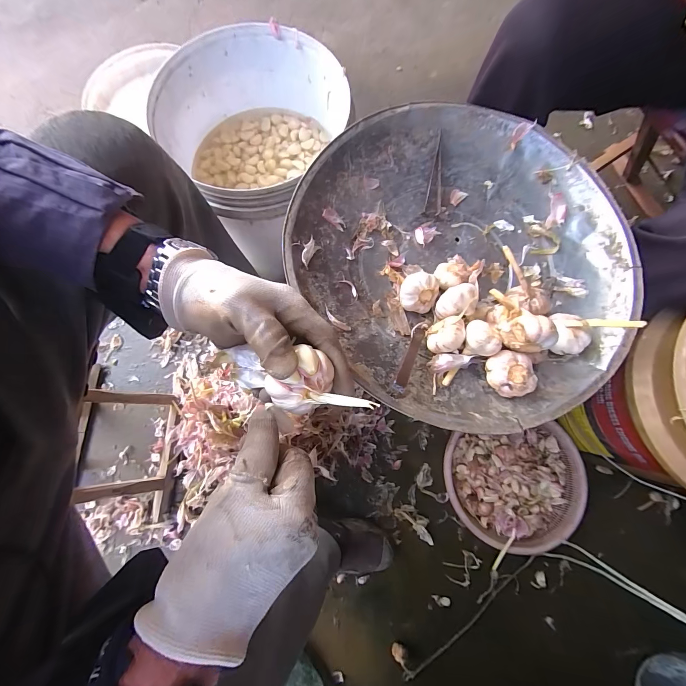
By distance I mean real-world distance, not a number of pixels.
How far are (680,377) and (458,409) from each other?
0.30 meters

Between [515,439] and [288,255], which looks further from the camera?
[515,439]

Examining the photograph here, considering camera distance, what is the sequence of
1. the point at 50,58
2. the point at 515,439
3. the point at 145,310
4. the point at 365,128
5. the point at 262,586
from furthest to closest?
the point at 50,58 → the point at 515,439 → the point at 365,128 → the point at 145,310 → the point at 262,586

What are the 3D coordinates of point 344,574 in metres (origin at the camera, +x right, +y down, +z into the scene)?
(0.004, 0.477, 0.634)

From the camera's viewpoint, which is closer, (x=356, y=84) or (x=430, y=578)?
(x=430, y=578)

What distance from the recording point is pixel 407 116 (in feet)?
1.30

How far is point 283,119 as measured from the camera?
0.61m

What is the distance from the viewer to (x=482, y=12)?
960 millimetres

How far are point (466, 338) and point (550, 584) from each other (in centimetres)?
63.1

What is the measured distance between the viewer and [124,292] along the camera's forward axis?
0.28 meters

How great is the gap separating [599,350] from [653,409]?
0.17m

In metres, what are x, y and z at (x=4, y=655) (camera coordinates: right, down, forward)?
(-0.258, 0.239, 0.235)

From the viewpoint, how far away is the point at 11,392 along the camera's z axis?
0.30 m

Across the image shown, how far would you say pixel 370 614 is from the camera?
2.058 feet

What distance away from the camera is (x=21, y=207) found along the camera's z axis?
0.22 meters

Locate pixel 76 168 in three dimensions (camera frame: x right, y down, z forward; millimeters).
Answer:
(-208, -137, 241)

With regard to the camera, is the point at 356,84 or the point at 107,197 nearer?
the point at 107,197

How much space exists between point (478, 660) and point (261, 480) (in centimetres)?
75.6

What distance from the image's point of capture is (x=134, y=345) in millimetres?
740

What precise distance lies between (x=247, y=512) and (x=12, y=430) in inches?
10.88

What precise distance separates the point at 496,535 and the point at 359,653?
0.37m

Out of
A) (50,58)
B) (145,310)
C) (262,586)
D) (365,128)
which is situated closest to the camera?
(262,586)

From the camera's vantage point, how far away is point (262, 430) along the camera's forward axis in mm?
222
